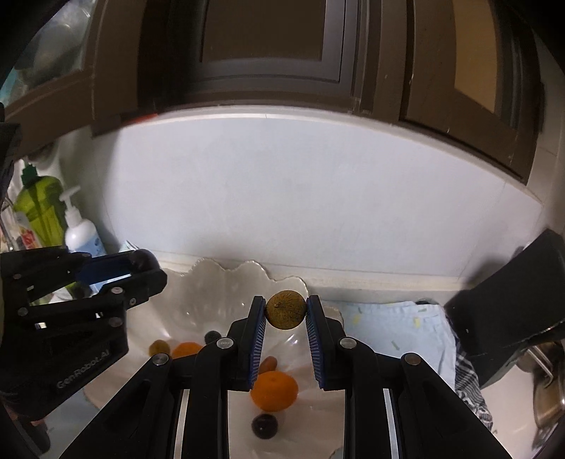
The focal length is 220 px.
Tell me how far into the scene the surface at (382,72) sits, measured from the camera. I'd estimate 19.0 centimeters.
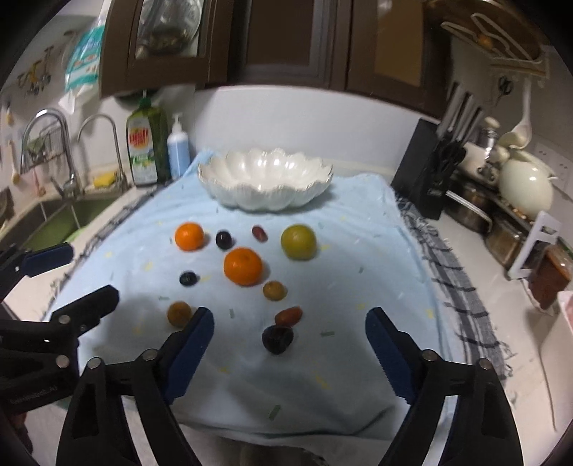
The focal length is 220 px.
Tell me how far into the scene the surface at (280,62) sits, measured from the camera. I'd estimate 52.1 centimeters.
